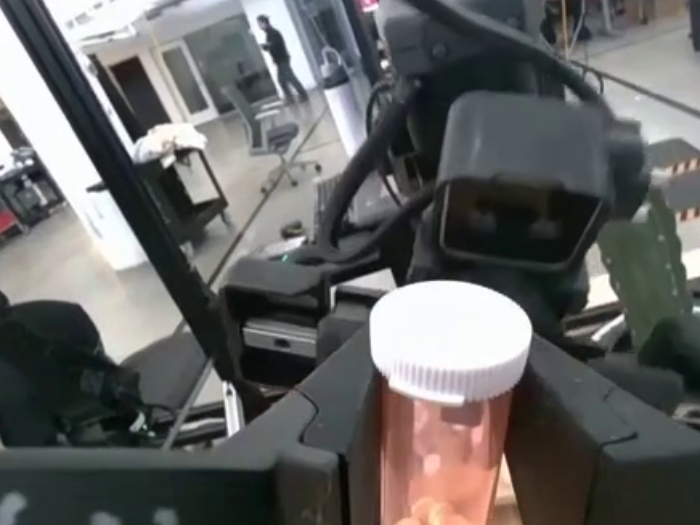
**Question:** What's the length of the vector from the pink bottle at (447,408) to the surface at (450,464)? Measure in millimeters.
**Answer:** 11 mm

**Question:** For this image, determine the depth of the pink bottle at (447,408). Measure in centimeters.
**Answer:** 8.0 cm

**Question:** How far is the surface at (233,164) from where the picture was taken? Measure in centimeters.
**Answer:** 517.2 cm

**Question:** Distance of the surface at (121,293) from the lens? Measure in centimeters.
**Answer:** 401.1 cm

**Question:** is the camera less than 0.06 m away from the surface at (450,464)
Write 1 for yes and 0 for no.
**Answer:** 0

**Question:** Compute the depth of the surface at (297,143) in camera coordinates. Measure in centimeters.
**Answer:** 524.5 cm

